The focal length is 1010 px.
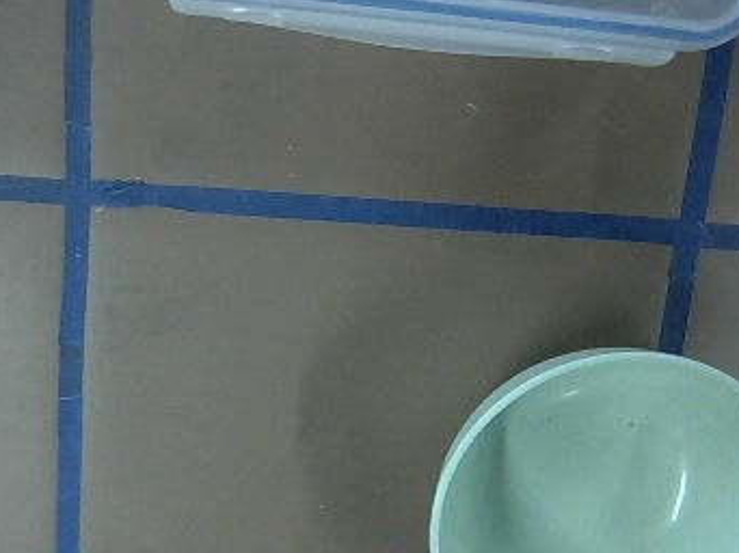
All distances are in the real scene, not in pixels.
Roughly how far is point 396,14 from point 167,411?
0.19 m

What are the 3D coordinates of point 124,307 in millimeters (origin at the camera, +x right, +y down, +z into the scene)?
(-98, 12, 393)

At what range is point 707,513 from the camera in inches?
15.94

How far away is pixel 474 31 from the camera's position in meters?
0.30

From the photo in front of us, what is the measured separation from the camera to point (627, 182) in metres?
0.40

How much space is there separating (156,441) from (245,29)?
168 mm

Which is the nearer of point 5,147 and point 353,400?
point 5,147

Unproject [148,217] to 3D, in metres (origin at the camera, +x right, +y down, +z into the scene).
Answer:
(-0.086, -0.023, 0.386)

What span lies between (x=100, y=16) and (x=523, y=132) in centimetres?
16.5

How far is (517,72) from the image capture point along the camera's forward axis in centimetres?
38.4

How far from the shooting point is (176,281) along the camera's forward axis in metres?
0.39

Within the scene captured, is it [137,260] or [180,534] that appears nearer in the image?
[137,260]

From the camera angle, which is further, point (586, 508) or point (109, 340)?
point (586, 508)

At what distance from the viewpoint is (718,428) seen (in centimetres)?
38.8

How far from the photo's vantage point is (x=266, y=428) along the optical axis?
40.8 cm

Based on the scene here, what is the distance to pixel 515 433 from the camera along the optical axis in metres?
0.41

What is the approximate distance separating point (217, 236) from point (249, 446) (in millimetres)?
88

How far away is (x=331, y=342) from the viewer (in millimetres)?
402

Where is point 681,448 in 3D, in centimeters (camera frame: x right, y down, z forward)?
(12.3, 6.8, 40.8)

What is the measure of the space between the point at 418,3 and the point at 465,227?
118 mm
